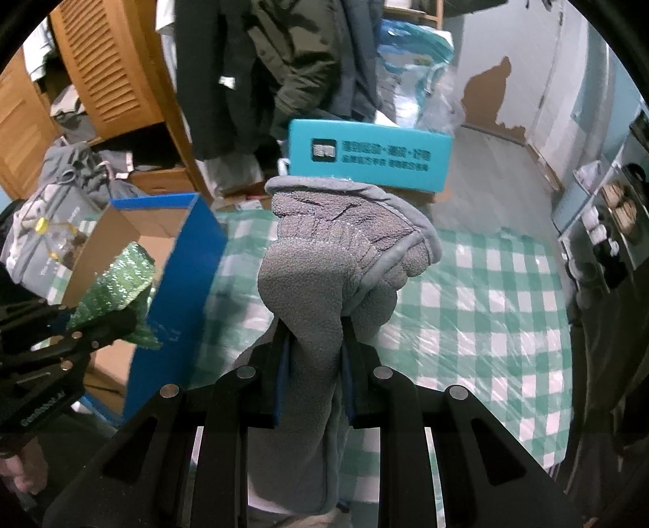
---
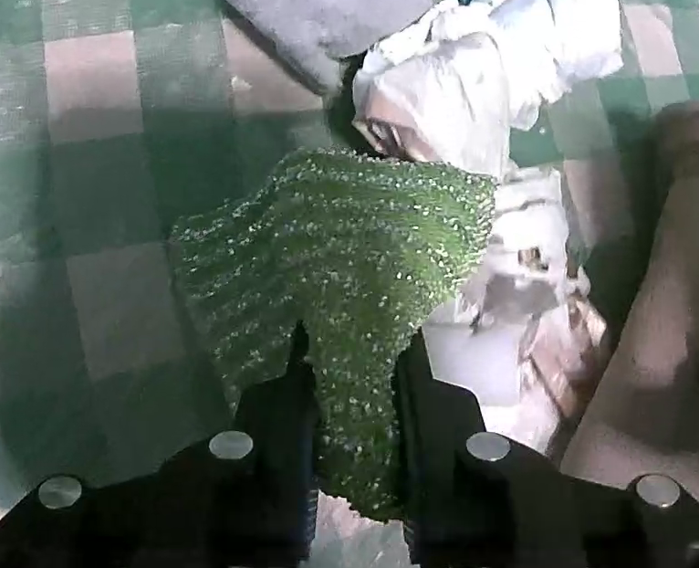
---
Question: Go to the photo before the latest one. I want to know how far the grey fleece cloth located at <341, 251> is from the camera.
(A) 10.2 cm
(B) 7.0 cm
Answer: A

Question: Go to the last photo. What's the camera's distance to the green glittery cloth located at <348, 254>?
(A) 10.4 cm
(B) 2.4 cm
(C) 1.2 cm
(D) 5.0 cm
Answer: A

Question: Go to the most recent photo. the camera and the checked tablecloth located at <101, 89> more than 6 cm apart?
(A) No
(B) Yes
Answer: B

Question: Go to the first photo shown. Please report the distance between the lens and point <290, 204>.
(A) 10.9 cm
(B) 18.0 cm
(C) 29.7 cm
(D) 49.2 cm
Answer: A

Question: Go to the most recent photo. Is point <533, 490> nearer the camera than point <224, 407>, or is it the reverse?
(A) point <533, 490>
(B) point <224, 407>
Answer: A

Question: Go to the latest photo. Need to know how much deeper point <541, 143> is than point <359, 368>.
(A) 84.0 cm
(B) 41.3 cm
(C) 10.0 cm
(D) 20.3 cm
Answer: C

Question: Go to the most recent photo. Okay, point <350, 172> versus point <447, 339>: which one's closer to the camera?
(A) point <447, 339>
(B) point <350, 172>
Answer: B

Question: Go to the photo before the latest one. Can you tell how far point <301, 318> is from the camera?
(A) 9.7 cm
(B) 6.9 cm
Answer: A

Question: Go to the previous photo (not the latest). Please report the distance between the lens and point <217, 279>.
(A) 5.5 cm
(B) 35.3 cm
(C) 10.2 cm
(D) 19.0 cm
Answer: B

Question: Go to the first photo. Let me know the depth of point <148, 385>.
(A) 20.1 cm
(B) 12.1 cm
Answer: A

